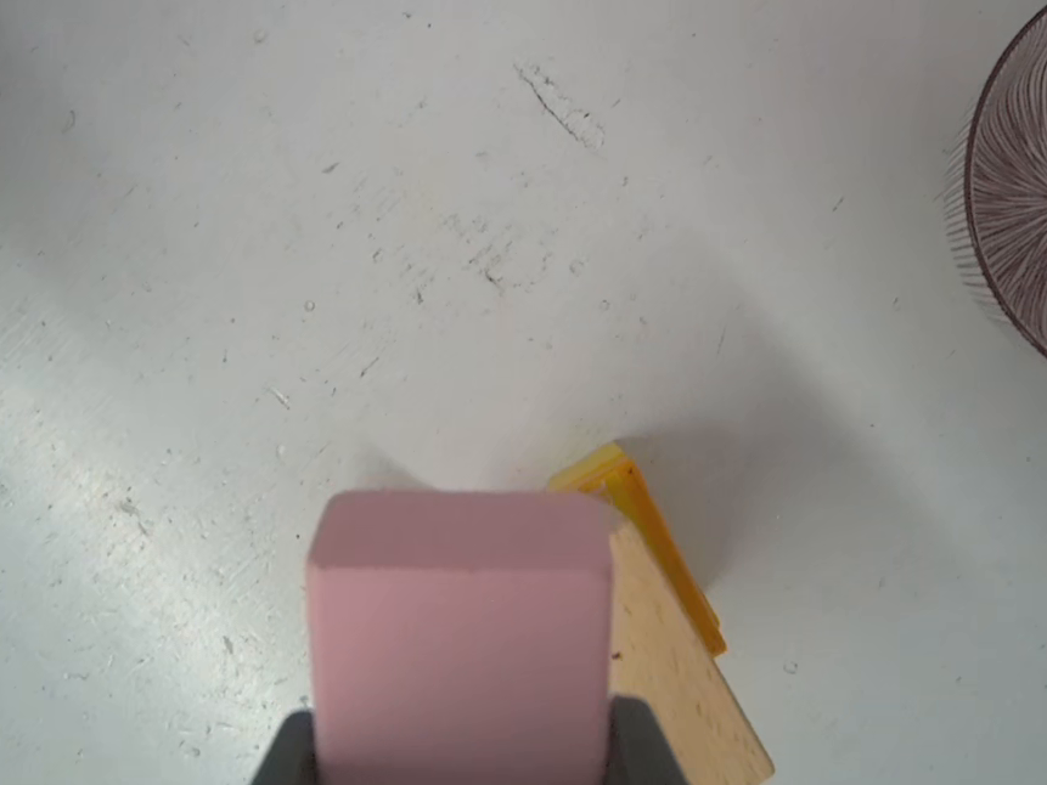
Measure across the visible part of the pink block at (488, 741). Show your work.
True span ~ 2.8 cm
Endpoints: (316, 741), (606, 741)
Apparent span = 606 - 316 = 290 px
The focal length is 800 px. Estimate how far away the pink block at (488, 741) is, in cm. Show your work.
Distance from the camera = focal length * true span / apparent span = 800 * 2.8 / 290 = 7.7 cm
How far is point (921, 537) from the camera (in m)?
0.268
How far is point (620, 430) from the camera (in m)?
0.278
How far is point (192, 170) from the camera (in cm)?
29.8
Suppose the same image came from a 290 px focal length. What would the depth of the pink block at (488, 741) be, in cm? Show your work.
Distance from the camera = focal length * true span / apparent span = 290 * 2.8 / 290 = 2.8 cm
